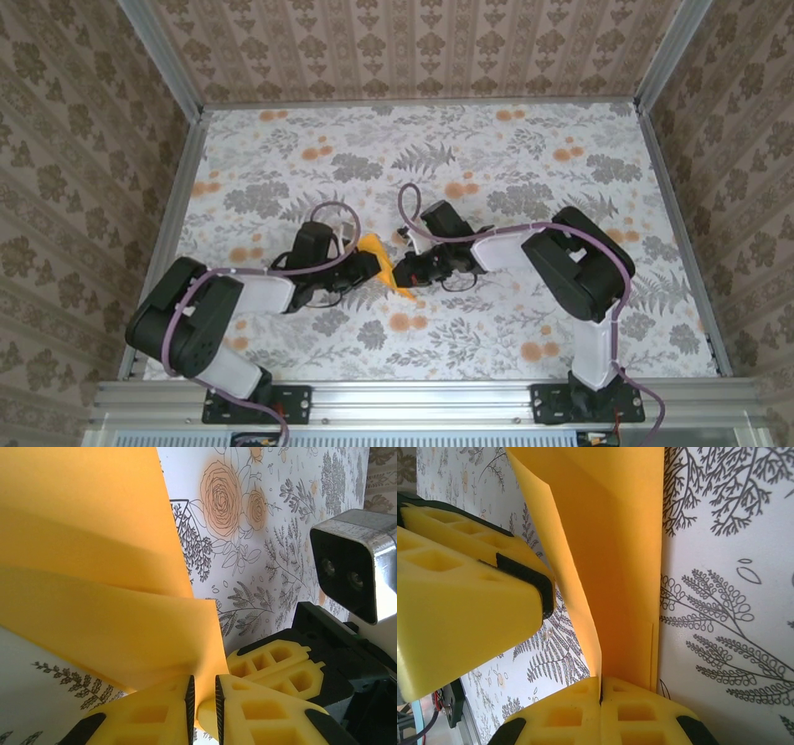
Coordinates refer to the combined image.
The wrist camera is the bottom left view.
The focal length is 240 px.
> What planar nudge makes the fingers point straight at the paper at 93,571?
3.3 centimeters left, 4.8 centimeters up
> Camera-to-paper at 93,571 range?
7.0 centimeters
